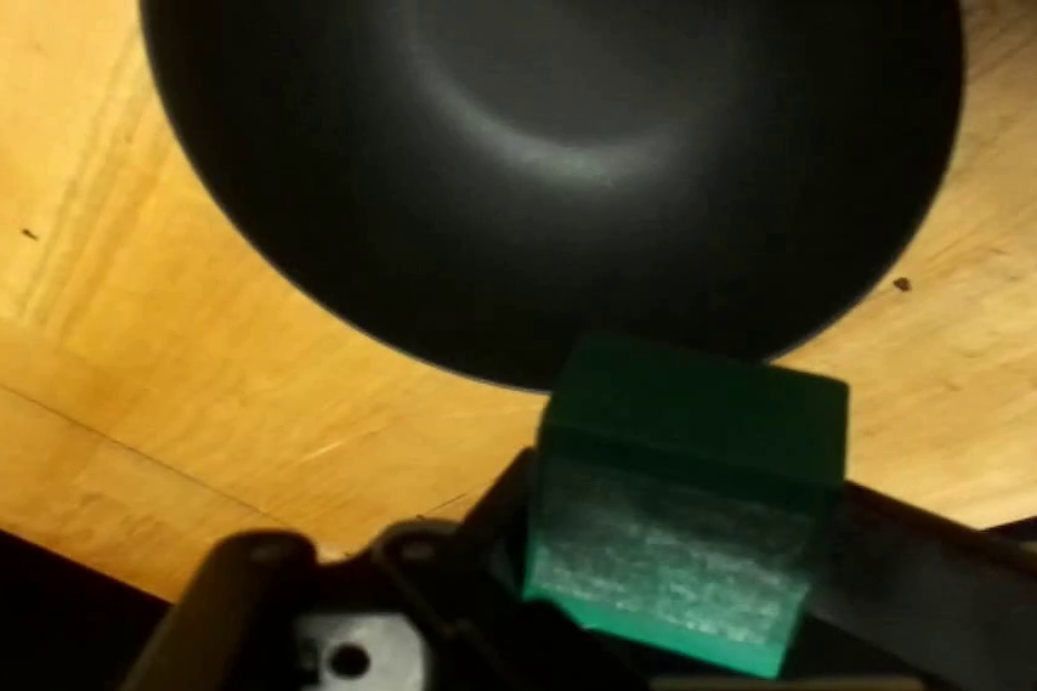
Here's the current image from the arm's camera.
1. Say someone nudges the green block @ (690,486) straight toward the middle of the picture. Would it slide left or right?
left
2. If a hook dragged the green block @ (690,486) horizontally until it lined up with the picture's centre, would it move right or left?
left
